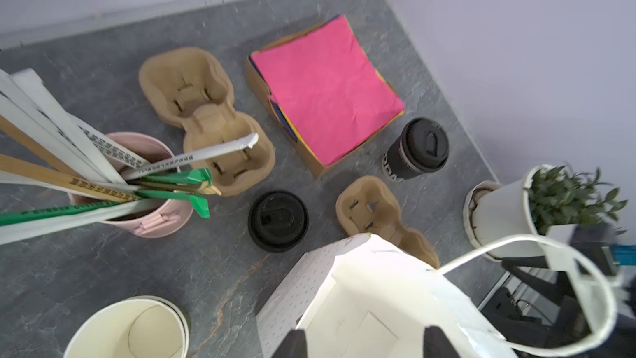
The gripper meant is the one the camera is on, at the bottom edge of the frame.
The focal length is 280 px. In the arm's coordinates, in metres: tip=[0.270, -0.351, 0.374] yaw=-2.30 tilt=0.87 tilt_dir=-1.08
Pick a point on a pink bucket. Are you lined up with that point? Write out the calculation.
Pink bucket: at (159, 218)
Going straight down, the gripper lands at: (268, 303)
Error right in the image ≈ -0.130 m
Error up in the image ≈ 0.087 m
Image right, in the arm's axes = (cos(yaw), sin(yaw)) = (cos(-2.30), sin(-2.30)) = (-0.666, -0.746)
Image up, in the arm's axes = (-sin(yaw), cos(yaw)) = (0.746, -0.666)
Move = error right × image right + error up × image up = -0.130 × (-0.666, -0.746) + 0.087 × (0.746, -0.666) = (0.151, 0.039) m
Goal = tip + move = (0.270, -0.351) + (0.151, 0.039) = (0.421, -0.312) m
Distance to move = √(0.151² + 0.039²) = 0.156 m
Lined up (within 0.02 m)? 0.156 ≥ 0.02, so no
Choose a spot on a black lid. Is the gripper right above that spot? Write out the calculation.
Black lid: at (279, 214)
Going straight down, the gripper lands at: (268, 303)
Error right in the image ≈ 0.003 m
Error up in the image ≈ 0.118 m
Image right, in the arm's axes = (cos(yaw), sin(yaw)) = (cos(-2.30), sin(-2.30)) = (-0.666, -0.746)
Image up, in the arm's axes = (-sin(yaw), cos(yaw)) = (0.746, -0.666)
Move = error right × image right + error up × image up = 0.003 × (-0.666, -0.746) + 0.118 × (0.746, -0.666) = (0.086, -0.081) m
Goal = tip + move = (0.270, -0.351) + (0.086, -0.081) = (0.356, -0.432) m
Distance to move = √(0.086² + (-0.081)²) = 0.118 m
Lined up (within 0.02 m)? 0.118 ≥ 0.02, so no
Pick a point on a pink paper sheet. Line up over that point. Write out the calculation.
Pink paper sheet: at (334, 97)
Going straight down, the gripper lands at: (268, 303)
Error right in the image ≈ 0.076 m
Error up in the image ≈ 0.314 m
Image right, in the arm's axes = (cos(yaw), sin(yaw)) = (cos(-2.30), sin(-2.30)) = (-0.666, -0.746)
Image up, in the arm's axes = (-sin(yaw), cos(yaw)) = (0.746, -0.666)
Move = error right × image right + error up × image up = 0.076 × (-0.666, -0.746) + 0.314 × (0.746, -0.666) = (0.184, -0.266) m
Goal = tip + move = (0.270, -0.351) + (0.184, -0.266) = (0.454, -0.617) m
Distance to move = √(0.184² + (-0.266)²) = 0.323 m
Already lined up (within 0.02 m)? 0.323 ≥ 0.02, so no
